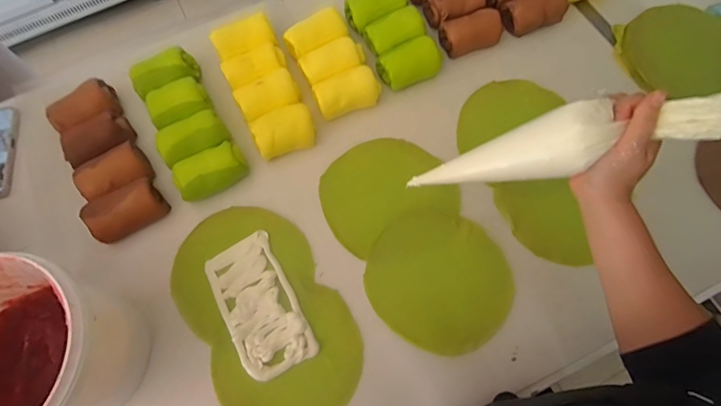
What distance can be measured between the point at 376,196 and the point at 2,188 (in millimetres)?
611

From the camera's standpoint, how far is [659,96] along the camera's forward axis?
0.400 meters

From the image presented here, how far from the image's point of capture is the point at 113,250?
61.9 cm

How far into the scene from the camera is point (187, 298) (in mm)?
605

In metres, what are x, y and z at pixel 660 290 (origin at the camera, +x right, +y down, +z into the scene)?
(0.302, 0.088, 0.420)

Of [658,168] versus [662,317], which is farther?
[658,168]

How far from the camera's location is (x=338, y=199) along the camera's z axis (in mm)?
652

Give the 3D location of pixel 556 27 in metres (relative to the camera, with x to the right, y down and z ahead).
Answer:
(0.355, -0.318, 0.758)

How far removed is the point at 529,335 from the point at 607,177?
257 millimetres

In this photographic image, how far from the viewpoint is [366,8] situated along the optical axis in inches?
28.86

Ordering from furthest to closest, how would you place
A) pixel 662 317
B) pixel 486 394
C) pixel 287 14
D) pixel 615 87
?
pixel 287 14 > pixel 615 87 > pixel 486 394 > pixel 662 317

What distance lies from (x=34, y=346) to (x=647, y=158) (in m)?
0.751

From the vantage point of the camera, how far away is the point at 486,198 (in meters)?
0.647

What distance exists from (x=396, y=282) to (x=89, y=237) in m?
0.462

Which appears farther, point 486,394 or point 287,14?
point 287,14

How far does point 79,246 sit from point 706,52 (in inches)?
42.28

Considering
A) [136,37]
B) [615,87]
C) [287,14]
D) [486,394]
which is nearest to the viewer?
[486,394]

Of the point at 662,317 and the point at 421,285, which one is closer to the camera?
the point at 662,317

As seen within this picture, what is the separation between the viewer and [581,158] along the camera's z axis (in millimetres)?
424

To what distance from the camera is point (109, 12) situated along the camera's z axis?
2133 millimetres

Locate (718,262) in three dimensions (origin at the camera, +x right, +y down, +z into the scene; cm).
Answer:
(56.0, 9.3, 65.5)

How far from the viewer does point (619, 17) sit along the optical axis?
32.31 inches

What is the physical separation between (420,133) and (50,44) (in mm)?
2168
